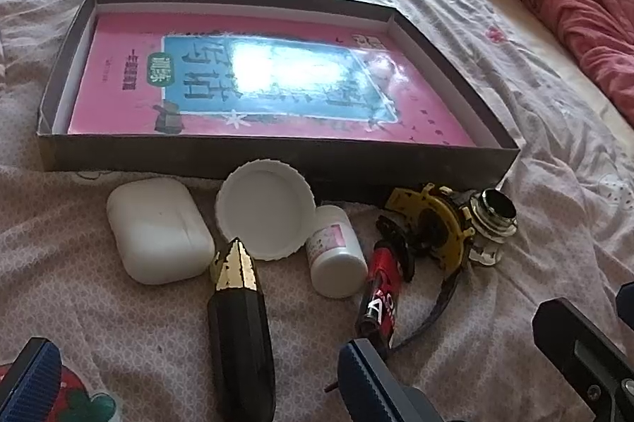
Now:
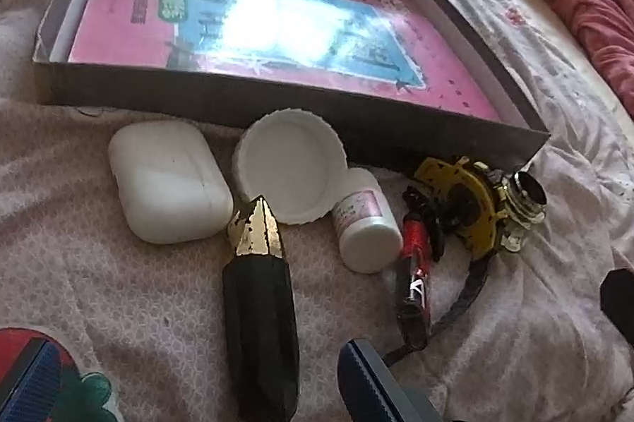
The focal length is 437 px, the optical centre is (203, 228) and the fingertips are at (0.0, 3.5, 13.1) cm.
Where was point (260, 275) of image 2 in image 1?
[237, 306]
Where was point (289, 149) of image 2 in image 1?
[263, 195]
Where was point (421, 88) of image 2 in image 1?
[394, 122]
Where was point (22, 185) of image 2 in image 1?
[35, 241]
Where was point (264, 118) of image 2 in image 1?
[238, 170]
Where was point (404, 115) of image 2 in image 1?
[375, 151]
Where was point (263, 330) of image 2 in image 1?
[241, 354]
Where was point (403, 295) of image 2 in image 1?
[362, 314]
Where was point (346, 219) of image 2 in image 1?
[315, 252]
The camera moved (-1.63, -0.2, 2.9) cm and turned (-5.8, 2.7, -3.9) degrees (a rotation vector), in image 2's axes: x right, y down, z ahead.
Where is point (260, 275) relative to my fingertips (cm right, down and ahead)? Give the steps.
Same point in image 1: (237, 306)
Lens distortion: small
With the camera's turn undone = (237, 306) rotated by (5.8, -2.7, 3.9) degrees = (212, 262)
Parallax in x = 212 - 260 = -48 px
Pixels from centre = 212 - 203 = 9 px
Depth = (focal length * move right - pixels from centre * move ahead) / parallax = (437 * (-1.63) - 9 * 2.9) / (-48) = (-712.31 - 26.1) / (-48) = -738.41 / (-48) = 15.4 cm
Right of the camera = (x - centre x) * depth / focal length = (260 - 203) * 15.4 / 437 = 2.0 cm
Down from the camera = (y - centre y) * depth / focal length = (275 - 228) * 15.4 / 437 = 1.7 cm
Offset = (right, down, depth) - fingertips = (2.0, 1.7, 15.4) - (0.0, 3.5, 13.1) = (2.0, -1.8, 2.3) cm
Between the fingers? no
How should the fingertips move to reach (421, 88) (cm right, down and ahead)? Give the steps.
Same point in image 1: (394, 122)
Lens distortion: too large to triangulate
Estimated depth ≈ 25.8 cm
Right of the camera ≈ 14.7 cm
Down from the camera ≈ -9.5 cm
Offset = (right, down, depth) - fingertips = (14.7, -9.5, 25.8) - (0.0, 3.5, 13.1) = (14.7, -13.0, 12.7) cm
Between the fingers? no
